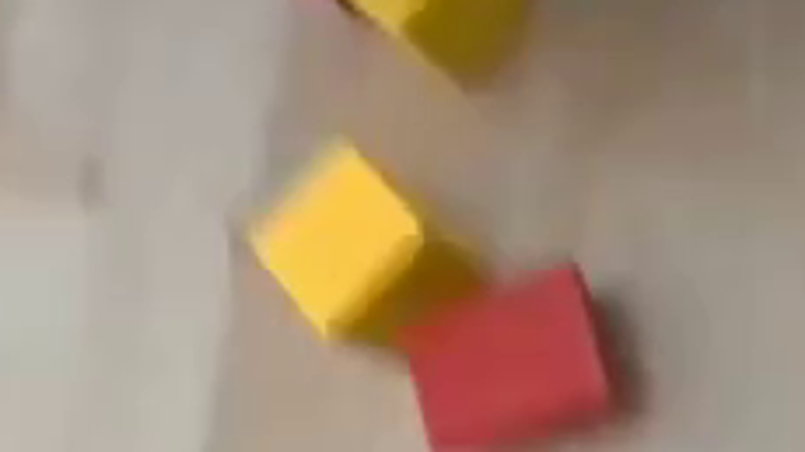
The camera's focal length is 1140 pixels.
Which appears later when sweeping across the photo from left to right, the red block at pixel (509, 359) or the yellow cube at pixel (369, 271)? the red block
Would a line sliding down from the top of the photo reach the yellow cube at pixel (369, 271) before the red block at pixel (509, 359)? yes
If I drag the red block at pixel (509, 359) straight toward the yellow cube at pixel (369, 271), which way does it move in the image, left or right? left
